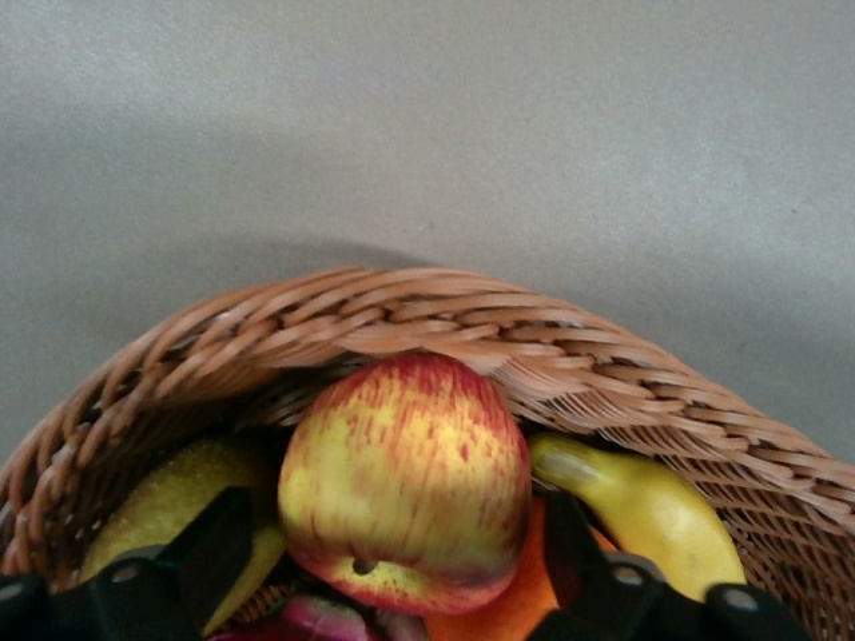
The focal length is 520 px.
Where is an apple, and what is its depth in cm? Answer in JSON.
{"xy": [402, 482], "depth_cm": 11.7}
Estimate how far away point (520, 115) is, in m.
0.17
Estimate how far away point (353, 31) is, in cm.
16.4
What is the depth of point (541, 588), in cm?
13.6
